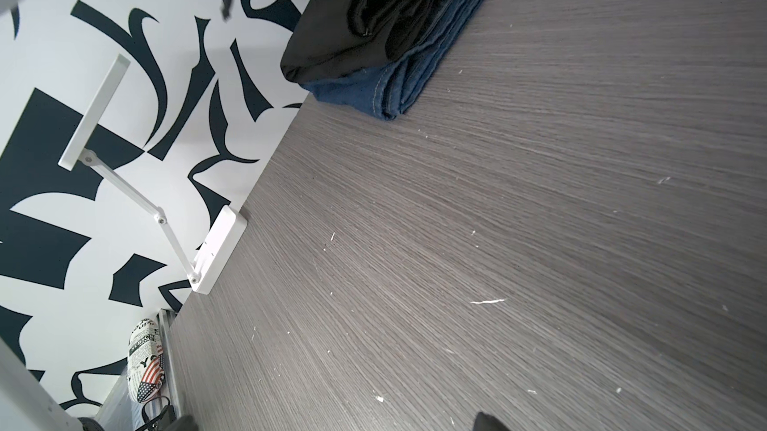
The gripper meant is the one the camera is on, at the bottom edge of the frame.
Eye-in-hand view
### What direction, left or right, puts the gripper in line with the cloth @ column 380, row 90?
right

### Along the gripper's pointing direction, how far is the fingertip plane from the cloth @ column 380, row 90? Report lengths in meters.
roughly 0.317 m

